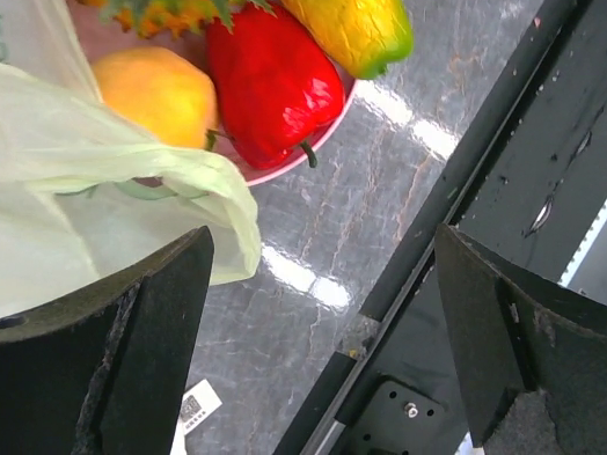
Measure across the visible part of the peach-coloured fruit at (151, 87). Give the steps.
True size ≈ 6.5 cm
Edge pixels: (103, 57), (215, 126)
Size in the image = √((215 - 103)² + (126 - 57)²) = 132 px
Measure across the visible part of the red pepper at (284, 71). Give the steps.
True size ≈ 6.5 cm
Edge pixels: (220, 109), (320, 50)
Size in the image = √((320 - 220)² + (109 - 50)²) = 116 px
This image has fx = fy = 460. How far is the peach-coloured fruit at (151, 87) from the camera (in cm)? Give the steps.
Distance from the camera = focal length × true size / size in the image = 460 × 6.5 / 132 = 22.7 cm
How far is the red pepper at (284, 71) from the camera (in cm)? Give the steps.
Distance from the camera = focal length × true size / size in the image = 460 × 6.5 / 116 = 25.8 cm
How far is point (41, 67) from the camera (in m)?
0.208
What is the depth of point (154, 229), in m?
0.221
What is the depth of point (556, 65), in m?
0.371
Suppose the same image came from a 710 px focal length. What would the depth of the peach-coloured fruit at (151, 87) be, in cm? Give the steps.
Distance from the camera = focal length × true size / size in the image = 710 × 6.5 / 132 = 35.0 cm
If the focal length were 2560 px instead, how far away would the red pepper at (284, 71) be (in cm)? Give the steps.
Distance from the camera = focal length × true size / size in the image = 2560 × 6.5 / 116 = 143.4 cm
